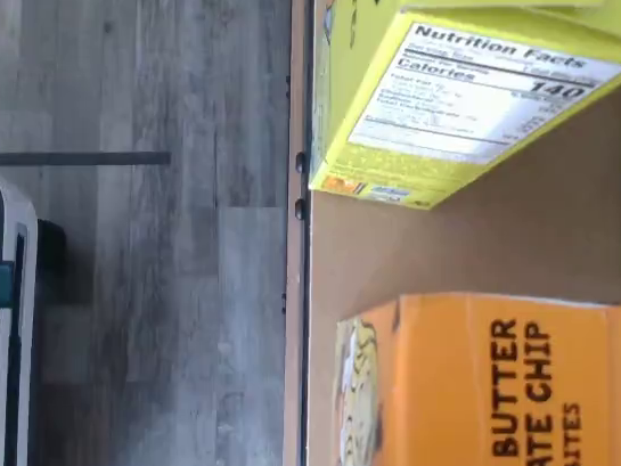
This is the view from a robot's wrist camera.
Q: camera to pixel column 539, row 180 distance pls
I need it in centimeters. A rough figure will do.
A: approx. 28cm
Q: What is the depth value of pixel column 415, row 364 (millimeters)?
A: approx. 112mm
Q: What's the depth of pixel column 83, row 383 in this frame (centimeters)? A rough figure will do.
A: approx. 95cm
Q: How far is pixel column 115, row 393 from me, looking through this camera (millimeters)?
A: approx. 947mm
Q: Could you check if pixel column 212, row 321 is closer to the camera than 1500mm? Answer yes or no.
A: yes
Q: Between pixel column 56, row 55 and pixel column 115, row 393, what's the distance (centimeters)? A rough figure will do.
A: approx. 50cm
